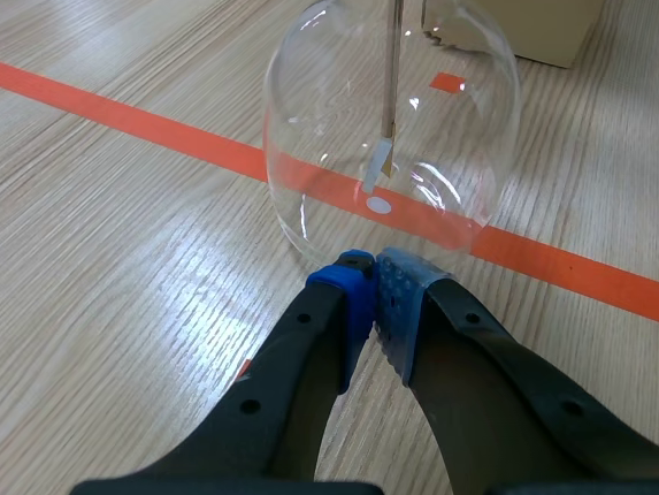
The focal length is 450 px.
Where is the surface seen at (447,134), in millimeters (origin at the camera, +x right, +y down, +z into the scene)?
(63, -61, 240)

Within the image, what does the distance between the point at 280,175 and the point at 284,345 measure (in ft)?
0.448

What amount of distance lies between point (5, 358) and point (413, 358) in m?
0.153

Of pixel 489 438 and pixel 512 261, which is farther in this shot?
pixel 512 261

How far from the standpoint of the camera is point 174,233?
0.206 m

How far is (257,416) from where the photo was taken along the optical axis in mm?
76

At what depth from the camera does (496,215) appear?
0.684ft

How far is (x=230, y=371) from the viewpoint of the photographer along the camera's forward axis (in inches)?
6.53

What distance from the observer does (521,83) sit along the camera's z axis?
271mm

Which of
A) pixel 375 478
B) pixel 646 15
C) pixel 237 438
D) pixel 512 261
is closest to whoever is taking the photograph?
pixel 237 438

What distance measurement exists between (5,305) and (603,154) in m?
0.288

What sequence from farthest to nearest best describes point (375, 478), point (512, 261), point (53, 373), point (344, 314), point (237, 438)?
1. point (512, 261)
2. point (53, 373)
3. point (375, 478)
4. point (344, 314)
5. point (237, 438)

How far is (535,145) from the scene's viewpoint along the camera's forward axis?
237mm

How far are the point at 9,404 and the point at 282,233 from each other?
12.0cm

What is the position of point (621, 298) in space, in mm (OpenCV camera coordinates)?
(118, 21, 179)

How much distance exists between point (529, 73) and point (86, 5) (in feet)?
1.062

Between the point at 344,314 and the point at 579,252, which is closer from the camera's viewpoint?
the point at 344,314

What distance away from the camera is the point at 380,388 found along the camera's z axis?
0.160 m

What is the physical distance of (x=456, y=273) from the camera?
0.619 ft

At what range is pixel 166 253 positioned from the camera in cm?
19.9

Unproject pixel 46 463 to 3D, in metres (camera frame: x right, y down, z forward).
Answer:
(-0.093, 0.071, 0.149)

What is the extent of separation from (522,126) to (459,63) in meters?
0.050

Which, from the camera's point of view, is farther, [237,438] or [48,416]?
[48,416]
